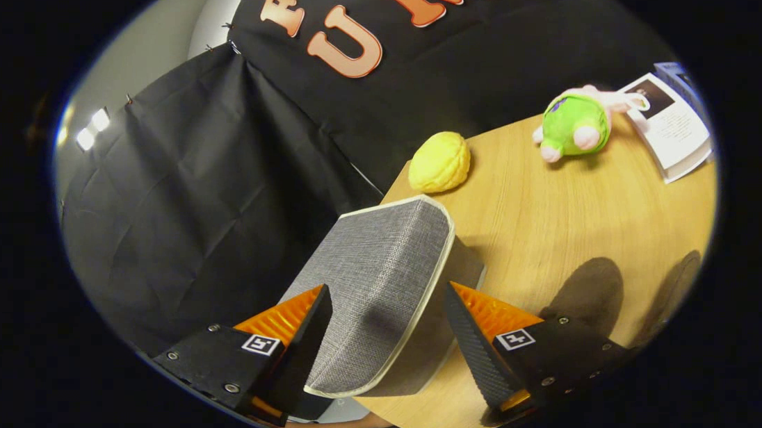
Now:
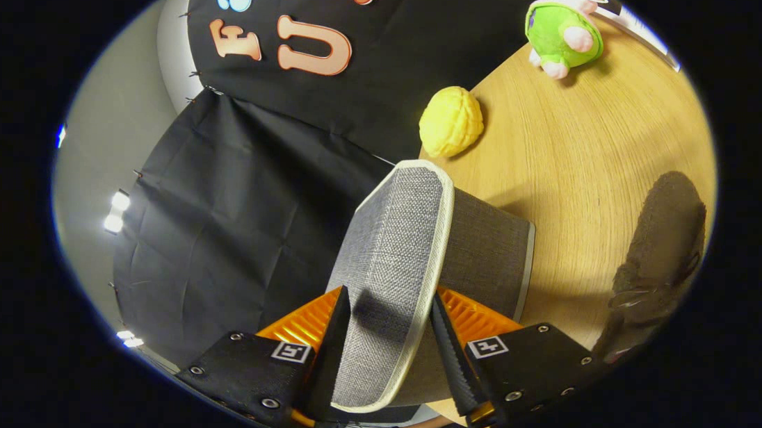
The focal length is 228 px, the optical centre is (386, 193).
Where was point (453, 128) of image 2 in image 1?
[442, 171]
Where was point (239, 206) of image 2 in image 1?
[208, 168]
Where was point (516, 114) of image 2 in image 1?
[498, 176]
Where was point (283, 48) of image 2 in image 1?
[320, 35]
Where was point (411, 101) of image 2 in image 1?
[406, 127]
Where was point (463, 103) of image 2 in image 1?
[459, 152]
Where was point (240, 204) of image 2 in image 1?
[209, 167]
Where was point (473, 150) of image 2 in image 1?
[449, 194]
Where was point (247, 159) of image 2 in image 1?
[233, 125]
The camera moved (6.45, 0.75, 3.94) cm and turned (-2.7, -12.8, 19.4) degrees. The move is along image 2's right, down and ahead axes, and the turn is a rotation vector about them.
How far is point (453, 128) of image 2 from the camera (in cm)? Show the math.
In image 1: (442, 171)
Lens distortion: too large to triangulate
Depth: about 38.3 cm
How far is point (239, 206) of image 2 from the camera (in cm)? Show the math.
In image 1: (208, 168)
Lens distortion: too large to triangulate
Depth: about 82.0 cm
